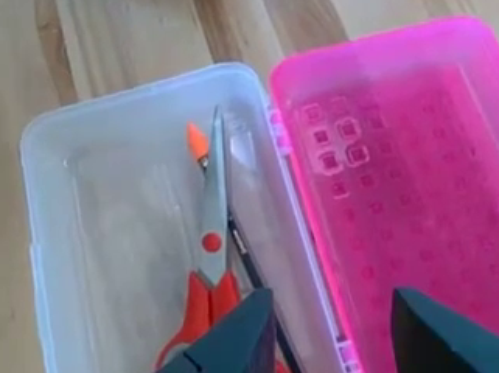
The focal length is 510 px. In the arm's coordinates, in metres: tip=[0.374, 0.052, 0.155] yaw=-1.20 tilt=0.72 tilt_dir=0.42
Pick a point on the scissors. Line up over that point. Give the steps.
Scissors: at (212, 283)
Spot straight below the gripper: (327, 364)
Error right in the image ≈ -0.059 m
Error up in the image ≈ 0.041 m
Image right, in the arm's axes = (cos(yaw), sin(yaw)) = (cos(-1.20), sin(-1.20)) = (0.362, -0.932)
Image up, in the arm's axes = (-sin(yaw), cos(yaw)) = (0.932, 0.362)
Move = error right · image right + error up · image up = -0.059 · (0.362, -0.932) + 0.041 · (0.932, 0.362) = (0.017, 0.070) m
Target = tip + move = (0.374, 0.052) + (0.017, 0.070) = (0.391, 0.122) m
Length of the move = √(0.017² + 0.070²) = 0.072 m
Lined up before the move (within 0.02 m)? 0.072 ≥ 0.02, so no
